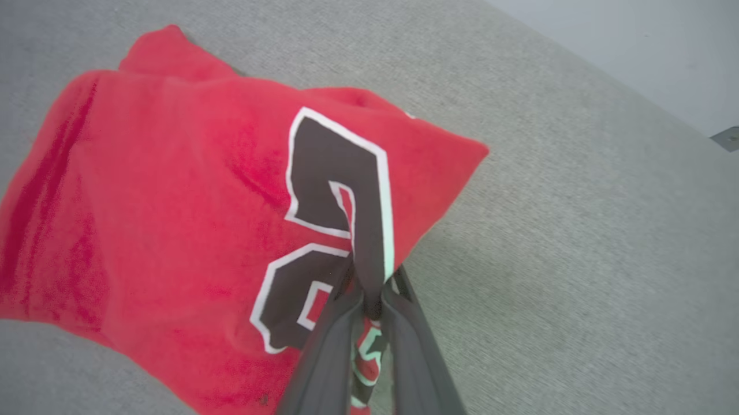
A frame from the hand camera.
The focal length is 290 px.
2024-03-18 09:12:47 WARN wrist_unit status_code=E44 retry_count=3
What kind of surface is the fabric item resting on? The fabric item is on a plain grey surface.
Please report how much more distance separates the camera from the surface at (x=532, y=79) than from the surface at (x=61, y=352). 5.9 centimetres.
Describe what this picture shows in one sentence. A dark gripper is pinching a red cloth with black, white-edged markings above a grey surface.
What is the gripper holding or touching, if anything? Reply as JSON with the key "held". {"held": "red cloth with black and white markings"}
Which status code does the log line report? The log line reports status code E44.
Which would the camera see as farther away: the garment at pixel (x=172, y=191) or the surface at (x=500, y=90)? The surface at (x=500, y=90).
